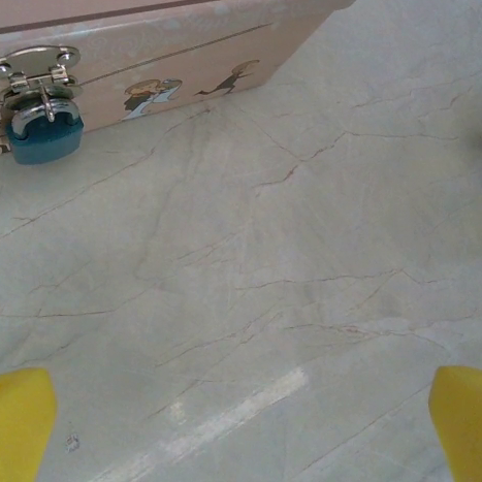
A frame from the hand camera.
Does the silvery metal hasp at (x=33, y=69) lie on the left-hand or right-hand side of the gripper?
left
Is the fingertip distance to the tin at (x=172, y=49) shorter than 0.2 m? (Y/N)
Y
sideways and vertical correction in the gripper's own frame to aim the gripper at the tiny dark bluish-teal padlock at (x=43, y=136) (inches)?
2.6 in to the left, then 1.7 in up
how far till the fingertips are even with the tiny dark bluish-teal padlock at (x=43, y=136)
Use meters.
roughly 0.067 m
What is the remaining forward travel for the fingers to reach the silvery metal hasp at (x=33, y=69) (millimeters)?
roughly 47 mm
